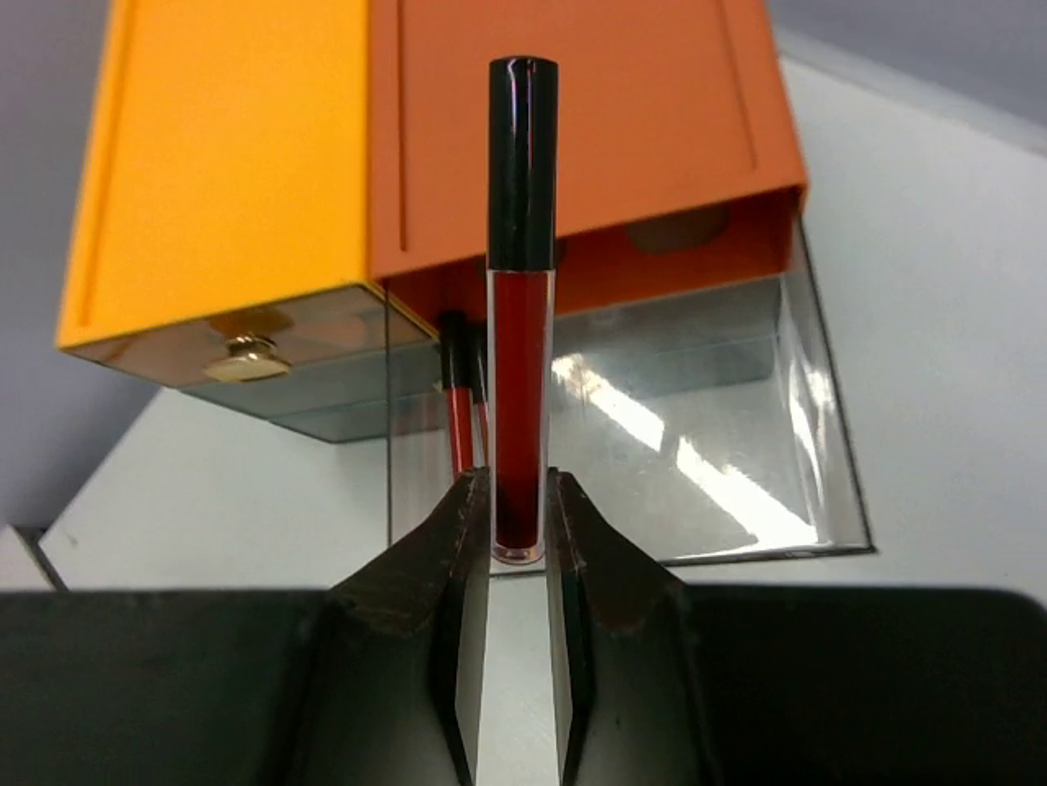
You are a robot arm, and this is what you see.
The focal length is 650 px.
the black cap near (525, 82) tip-to-tip length: 33 mm
grip width for the black cap near (525, 82): 11 mm
measured depth of the black cap near (525, 82): 101 mm
